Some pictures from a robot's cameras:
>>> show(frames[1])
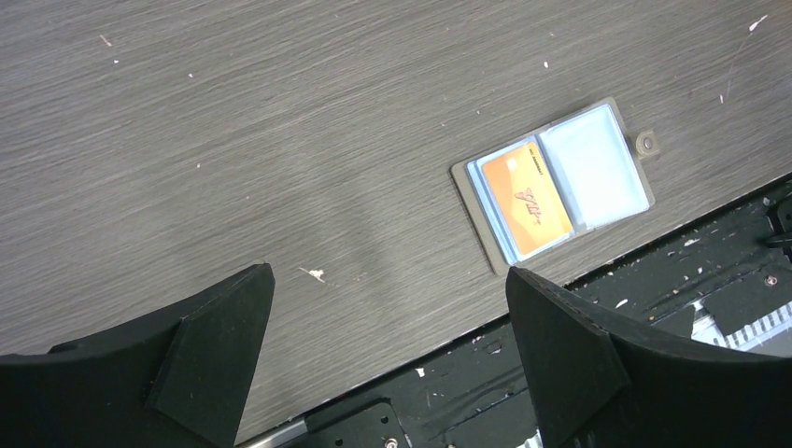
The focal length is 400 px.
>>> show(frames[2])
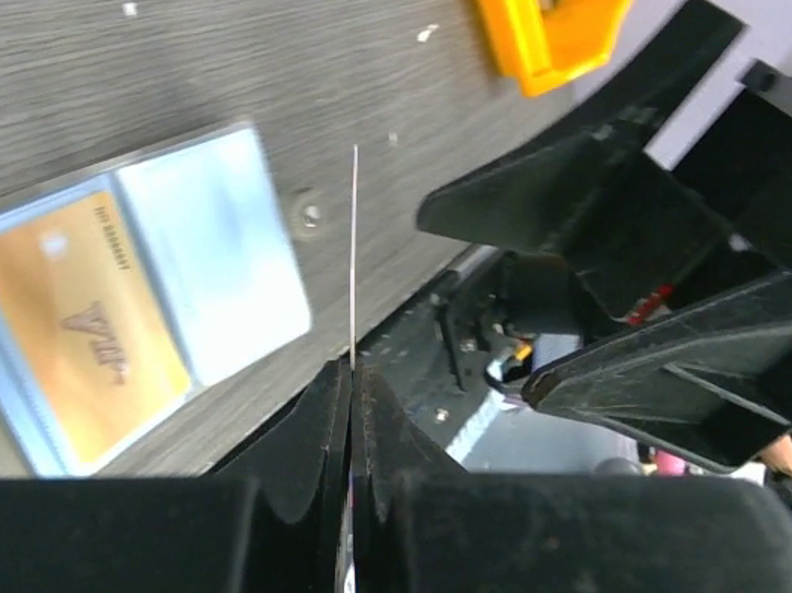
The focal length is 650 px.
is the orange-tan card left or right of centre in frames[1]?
Right
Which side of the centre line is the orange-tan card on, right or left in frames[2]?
Left
